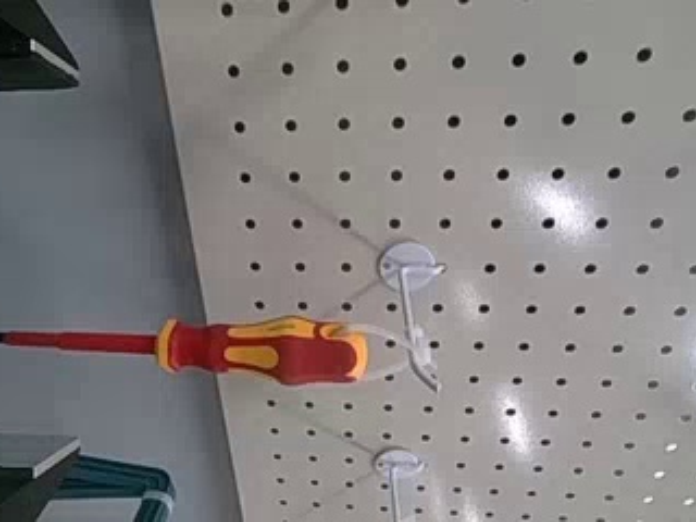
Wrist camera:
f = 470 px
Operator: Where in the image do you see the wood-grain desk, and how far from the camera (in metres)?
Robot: not in frame
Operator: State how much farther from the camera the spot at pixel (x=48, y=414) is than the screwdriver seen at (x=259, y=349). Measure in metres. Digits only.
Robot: 0.196
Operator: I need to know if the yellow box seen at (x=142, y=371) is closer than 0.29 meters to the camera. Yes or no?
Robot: can't see any yellow box
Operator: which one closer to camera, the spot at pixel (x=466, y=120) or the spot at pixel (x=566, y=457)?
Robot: spot at pixel (x=466, y=120)
